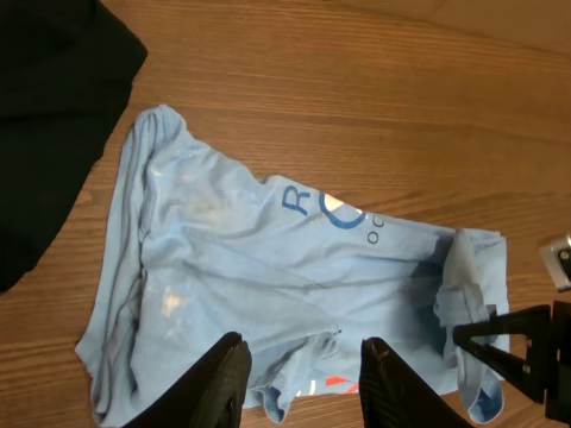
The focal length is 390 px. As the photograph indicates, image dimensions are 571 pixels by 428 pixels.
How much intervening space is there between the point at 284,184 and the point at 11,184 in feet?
0.758

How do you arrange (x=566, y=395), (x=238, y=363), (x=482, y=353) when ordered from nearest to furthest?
1. (x=238, y=363)
2. (x=566, y=395)
3. (x=482, y=353)

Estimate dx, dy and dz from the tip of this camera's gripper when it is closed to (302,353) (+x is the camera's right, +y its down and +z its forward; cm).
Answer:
(1.3, 9.9, 27.1)

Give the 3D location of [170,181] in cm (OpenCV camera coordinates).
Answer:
(-10.9, -3.1, 37.3)

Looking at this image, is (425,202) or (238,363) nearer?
(238,363)

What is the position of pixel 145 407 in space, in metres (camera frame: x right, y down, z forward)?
(-0.109, 0.151, 0.306)

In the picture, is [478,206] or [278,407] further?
[478,206]

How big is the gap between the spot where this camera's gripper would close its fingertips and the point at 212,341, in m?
0.279

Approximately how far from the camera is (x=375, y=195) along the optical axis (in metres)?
0.462

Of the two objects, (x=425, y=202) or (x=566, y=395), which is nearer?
(x=566, y=395)

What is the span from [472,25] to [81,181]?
57.9cm

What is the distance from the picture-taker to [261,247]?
1.259 feet

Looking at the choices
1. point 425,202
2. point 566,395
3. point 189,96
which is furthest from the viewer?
point 425,202

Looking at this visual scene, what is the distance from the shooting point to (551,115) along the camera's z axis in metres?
0.620

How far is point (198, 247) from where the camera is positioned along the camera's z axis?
1.223 feet

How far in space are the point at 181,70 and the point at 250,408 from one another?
0.343 m

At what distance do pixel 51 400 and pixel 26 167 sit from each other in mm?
184

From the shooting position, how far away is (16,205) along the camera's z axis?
275 mm

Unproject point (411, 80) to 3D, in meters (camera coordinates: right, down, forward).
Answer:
(0.173, -0.184, 0.521)

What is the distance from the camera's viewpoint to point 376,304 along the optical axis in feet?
1.383

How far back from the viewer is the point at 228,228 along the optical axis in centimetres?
38.3

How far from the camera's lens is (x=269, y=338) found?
0.367 metres

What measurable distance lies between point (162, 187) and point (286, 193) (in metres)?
0.122

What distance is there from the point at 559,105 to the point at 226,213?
61.5cm

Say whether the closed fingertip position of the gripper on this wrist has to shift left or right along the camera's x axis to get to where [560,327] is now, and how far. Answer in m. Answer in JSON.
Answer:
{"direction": "right", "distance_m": 0.208}

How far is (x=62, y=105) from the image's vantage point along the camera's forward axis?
0.288m

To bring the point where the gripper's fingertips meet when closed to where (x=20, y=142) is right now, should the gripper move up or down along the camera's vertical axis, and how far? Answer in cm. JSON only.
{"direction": "up", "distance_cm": 8.4}
